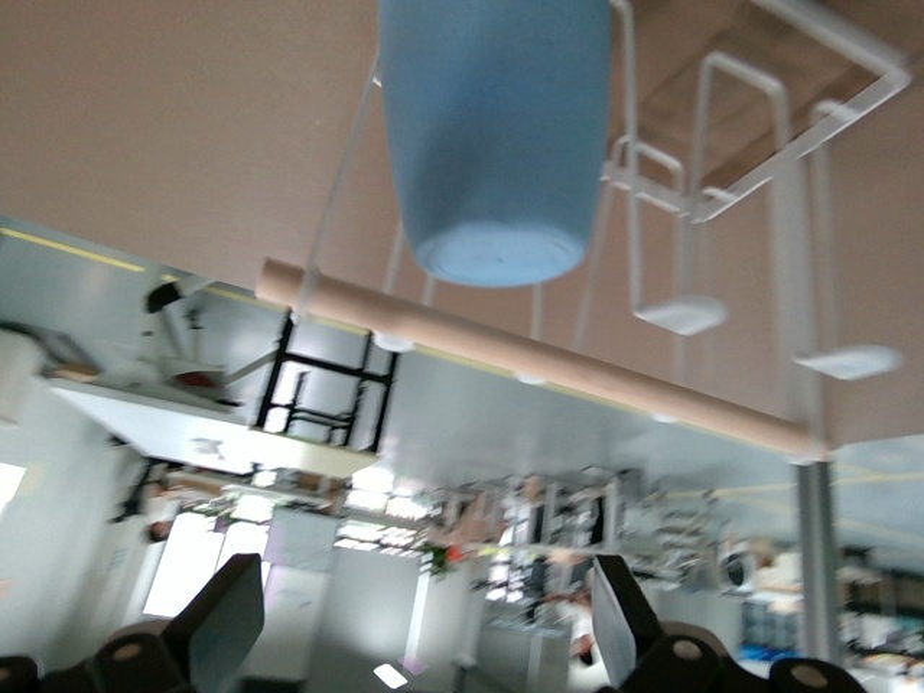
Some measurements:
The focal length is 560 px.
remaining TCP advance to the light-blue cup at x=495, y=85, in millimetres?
8 mm
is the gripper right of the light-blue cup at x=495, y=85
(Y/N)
N
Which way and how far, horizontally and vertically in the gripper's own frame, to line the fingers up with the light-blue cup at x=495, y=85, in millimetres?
right by 19 mm and up by 139 mm
